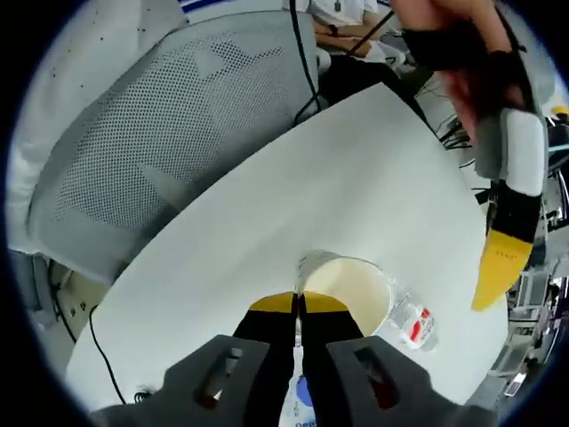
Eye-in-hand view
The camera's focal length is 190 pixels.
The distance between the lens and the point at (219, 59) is 13 centimeters.
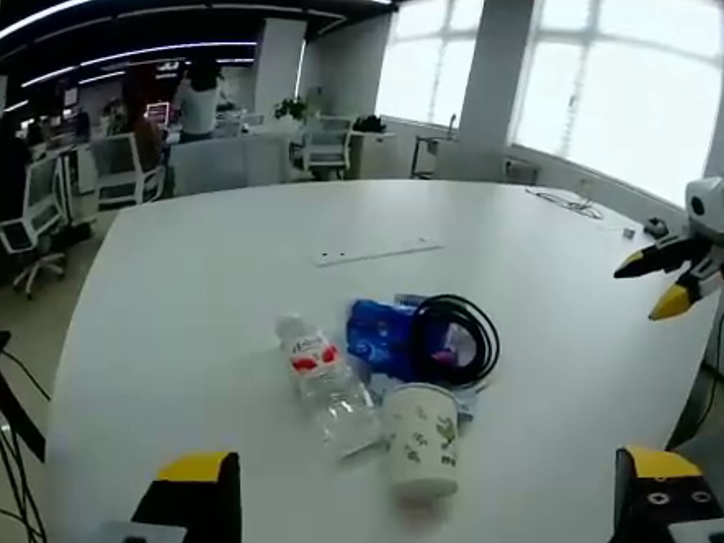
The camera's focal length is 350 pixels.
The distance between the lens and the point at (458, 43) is 308 centimeters.
